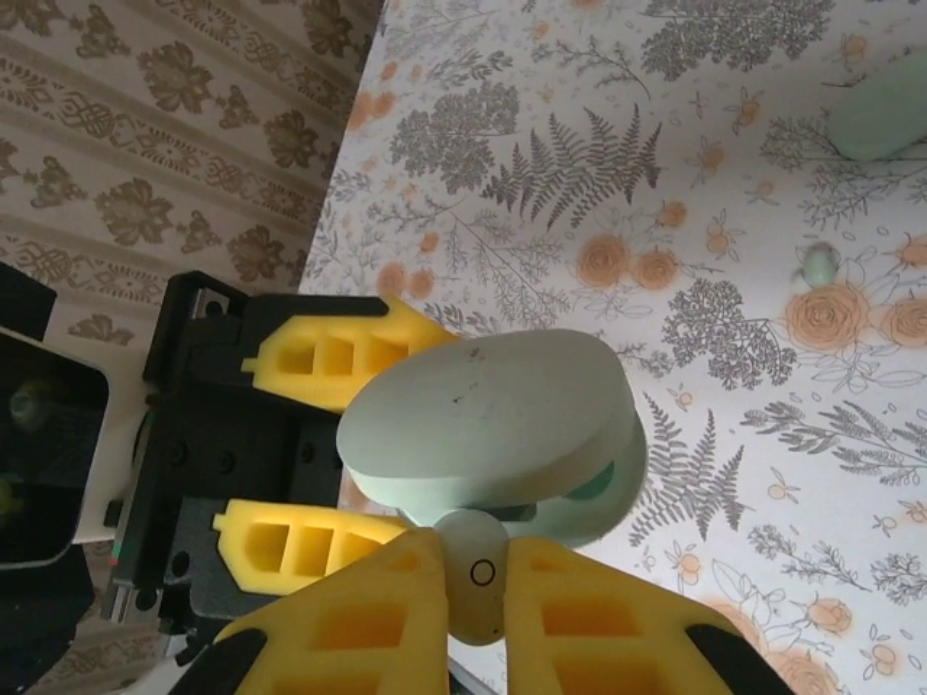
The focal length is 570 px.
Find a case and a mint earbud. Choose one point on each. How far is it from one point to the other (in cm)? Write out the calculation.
Case: at (493, 420), depth ≈ 10.2 cm
Mint earbud: at (478, 587), depth ≈ 8.6 cm
Gap across the image ≈ 2.4 cm
Depth gap = 10.2 - 8.6 = 1.6 cm
Total distance = √(gap across the image² + depth gap²) = √(2.4² + 1.6²) = 2.9 cm
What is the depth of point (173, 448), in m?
0.15
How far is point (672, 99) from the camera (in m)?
0.40
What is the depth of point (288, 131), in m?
0.67
